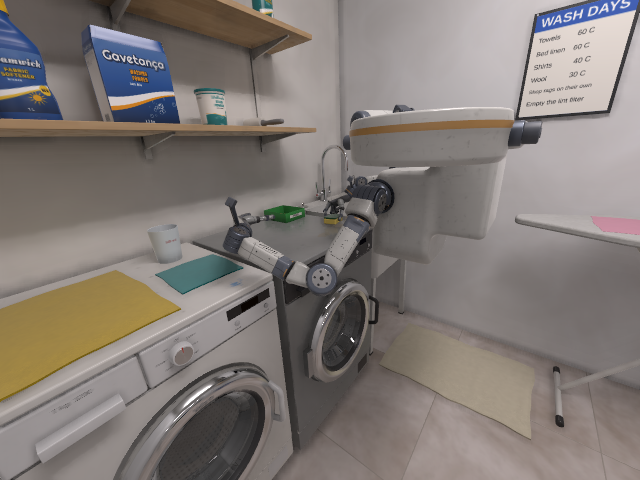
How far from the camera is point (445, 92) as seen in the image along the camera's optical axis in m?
1.442

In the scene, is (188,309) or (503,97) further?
(503,97)

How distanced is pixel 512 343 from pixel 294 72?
2.061m

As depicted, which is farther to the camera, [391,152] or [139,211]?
[139,211]

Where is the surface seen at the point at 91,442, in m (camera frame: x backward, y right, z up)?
(-0.510, -0.444, -0.394)

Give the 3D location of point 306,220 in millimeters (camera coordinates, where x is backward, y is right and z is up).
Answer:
(-1383, -71, 103)

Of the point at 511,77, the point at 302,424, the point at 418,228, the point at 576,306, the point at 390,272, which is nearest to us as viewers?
the point at 418,228

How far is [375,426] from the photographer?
1.198 meters

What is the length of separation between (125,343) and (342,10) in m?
2.066

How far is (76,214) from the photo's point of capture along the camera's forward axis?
861mm

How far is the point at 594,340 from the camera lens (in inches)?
53.49

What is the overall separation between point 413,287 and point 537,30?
150.2cm

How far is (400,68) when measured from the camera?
5.067ft

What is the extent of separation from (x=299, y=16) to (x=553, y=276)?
1.953m

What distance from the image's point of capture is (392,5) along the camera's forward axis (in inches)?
58.11

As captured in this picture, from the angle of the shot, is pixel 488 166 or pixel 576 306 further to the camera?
pixel 576 306

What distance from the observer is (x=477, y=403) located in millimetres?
1270

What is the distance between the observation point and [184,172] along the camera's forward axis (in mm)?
1105

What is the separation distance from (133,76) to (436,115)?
0.854 meters

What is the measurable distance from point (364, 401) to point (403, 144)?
1.323 metres

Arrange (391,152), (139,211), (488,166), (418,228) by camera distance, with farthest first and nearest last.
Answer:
(139,211)
(418,228)
(488,166)
(391,152)

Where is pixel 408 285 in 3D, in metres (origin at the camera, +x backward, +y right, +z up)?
(-1.933, 0.652, -0.335)

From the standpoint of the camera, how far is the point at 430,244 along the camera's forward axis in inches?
30.78
